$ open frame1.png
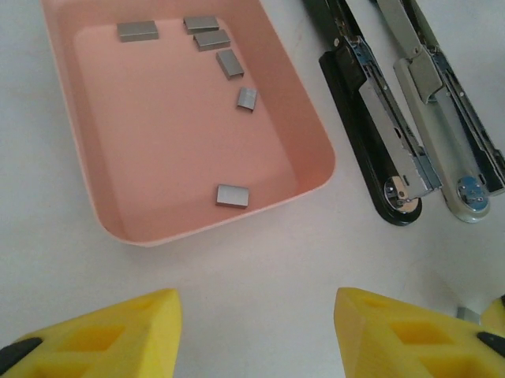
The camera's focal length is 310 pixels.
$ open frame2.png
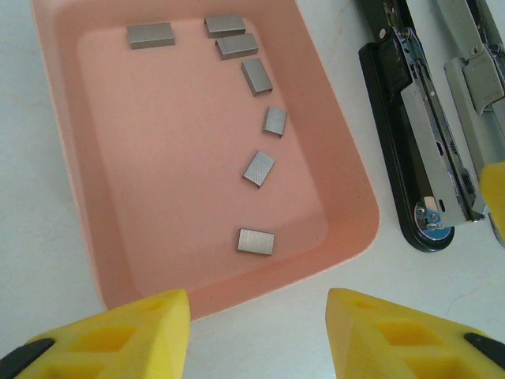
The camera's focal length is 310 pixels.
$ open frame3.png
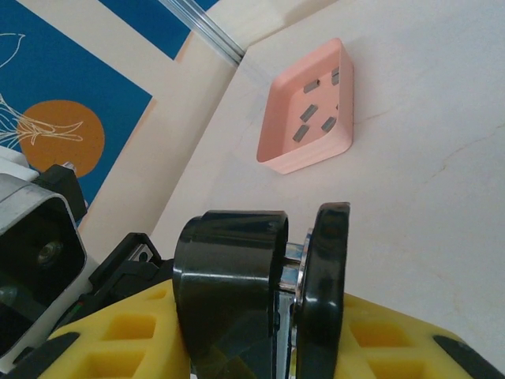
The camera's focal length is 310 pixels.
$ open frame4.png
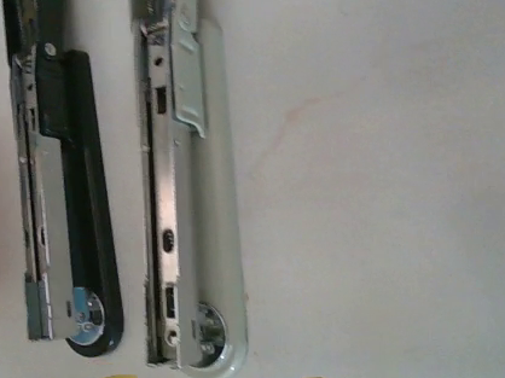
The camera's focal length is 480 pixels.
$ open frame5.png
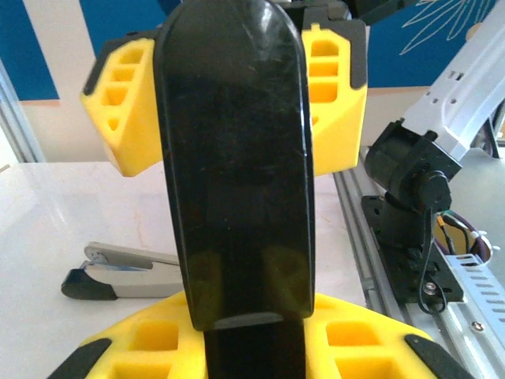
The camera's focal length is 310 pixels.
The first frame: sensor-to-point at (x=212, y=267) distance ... 0.184 metres.
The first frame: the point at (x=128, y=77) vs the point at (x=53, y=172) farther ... The point at (x=128, y=77).
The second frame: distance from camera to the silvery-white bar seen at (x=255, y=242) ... 0.171 metres.
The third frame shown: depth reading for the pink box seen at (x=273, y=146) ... 0.457 metres.
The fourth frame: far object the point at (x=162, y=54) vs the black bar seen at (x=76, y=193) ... The black bar seen at (x=76, y=193).
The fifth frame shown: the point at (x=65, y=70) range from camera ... 0.653 metres.
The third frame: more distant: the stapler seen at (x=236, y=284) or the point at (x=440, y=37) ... The point at (x=440, y=37).
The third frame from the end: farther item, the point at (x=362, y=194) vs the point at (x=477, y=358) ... The point at (x=362, y=194).
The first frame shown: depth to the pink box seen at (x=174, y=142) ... 0.205 metres.
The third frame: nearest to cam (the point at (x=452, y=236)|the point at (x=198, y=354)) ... The point at (x=198, y=354).
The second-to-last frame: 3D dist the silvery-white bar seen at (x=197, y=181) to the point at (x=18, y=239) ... 0.126 metres.
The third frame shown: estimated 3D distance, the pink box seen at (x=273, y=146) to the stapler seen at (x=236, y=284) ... 0.401 metres.
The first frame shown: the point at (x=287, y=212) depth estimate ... 0.208 metres.
